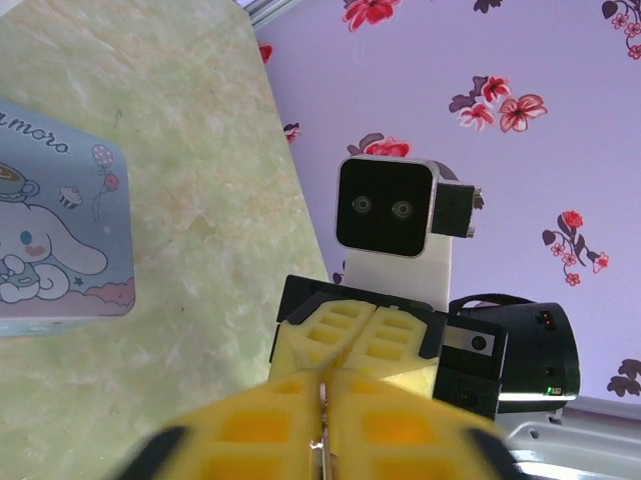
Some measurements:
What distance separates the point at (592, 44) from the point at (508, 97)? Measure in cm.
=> 12.9 cm
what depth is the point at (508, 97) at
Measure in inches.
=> 24.9 in
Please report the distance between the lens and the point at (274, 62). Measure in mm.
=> 799 mm
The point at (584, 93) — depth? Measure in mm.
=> 590 mm
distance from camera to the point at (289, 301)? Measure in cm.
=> 18.4 cm
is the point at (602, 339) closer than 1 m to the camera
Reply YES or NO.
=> YES
